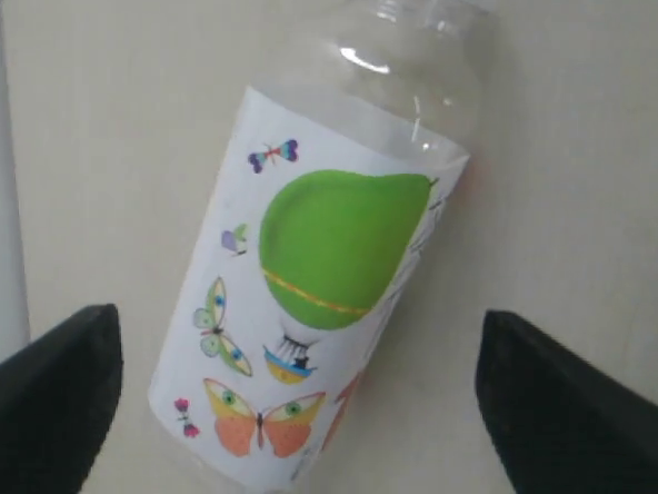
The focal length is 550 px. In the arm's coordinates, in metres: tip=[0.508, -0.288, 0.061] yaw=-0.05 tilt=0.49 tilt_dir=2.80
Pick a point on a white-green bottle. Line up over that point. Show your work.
White-green bottle: at (345, 160)
Spot straight below the gripper: (355, 302)
Error right in the picture ≈ -0.002 m
Error up in the picture ≈ 0.038 m
Picture right, in the arm's axes = (cos(yaw), sin(yaw)) = (cos(-0.05), sin(-0.05)) = (0.999, -0.050)
Picture up, in the arm's axes = (-sin(yaw), cos(yaw)) = (0.050, 0.999)
Move = error right × picture right + error up × picture up = -0.002 × (0.999, -0.050) + 0.038 × (0.050, 0.999) = (0.000, 0.038) m
Goal = tip + move = (0.508, -0.288) + (0.000, 0.038) = (0.508, -0.250) m
Distance to move = √(0.000² + 0.038²) = 0.038 m
Already lined up (within 0.02 m)? 0.038 ≥ 0.02, so no
